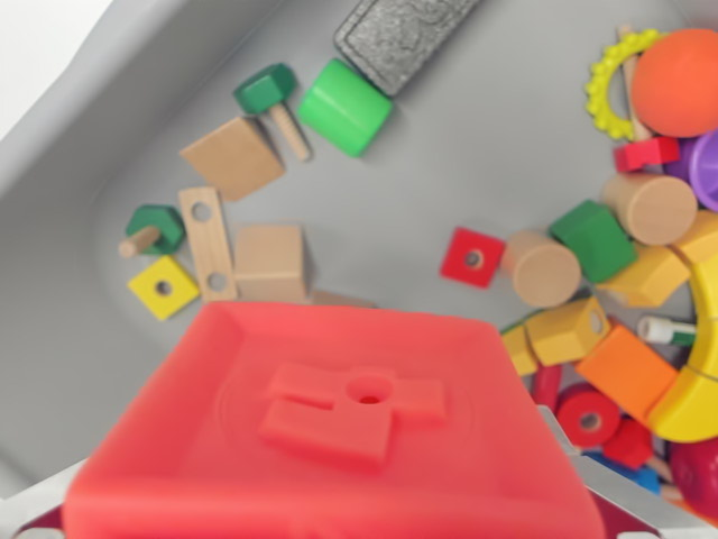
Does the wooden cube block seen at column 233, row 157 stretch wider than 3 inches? nope
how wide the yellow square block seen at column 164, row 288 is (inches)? 1.5 inches
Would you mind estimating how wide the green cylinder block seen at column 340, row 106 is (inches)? 1.8 inches
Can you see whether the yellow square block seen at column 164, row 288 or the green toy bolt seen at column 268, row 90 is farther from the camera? the yellow square block
